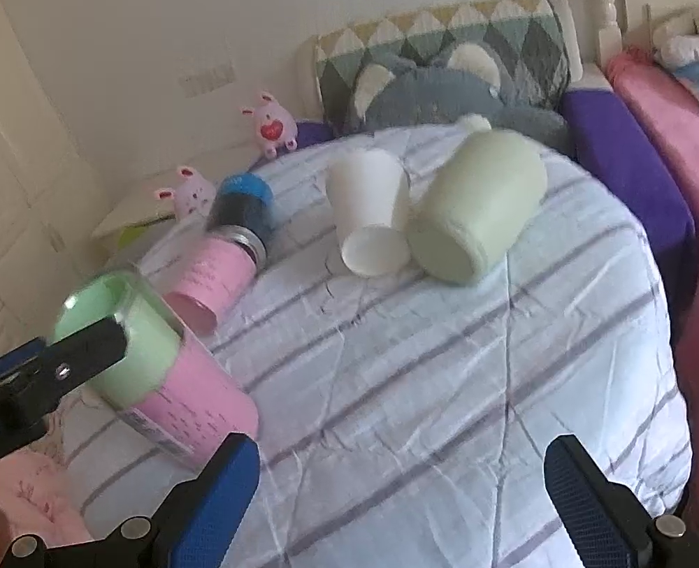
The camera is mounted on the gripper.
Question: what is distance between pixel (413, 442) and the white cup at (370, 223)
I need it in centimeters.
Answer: 15.4 cm

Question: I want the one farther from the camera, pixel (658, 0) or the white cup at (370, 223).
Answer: Pixel (658, 0)

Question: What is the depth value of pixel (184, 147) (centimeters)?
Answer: 167.0 cm

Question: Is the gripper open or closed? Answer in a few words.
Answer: It is open.

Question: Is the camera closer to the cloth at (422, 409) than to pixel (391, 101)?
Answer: Yes

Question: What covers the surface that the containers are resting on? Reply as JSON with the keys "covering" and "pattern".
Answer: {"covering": "white cloth", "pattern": "dark stripes"}

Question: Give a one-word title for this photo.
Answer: Containers

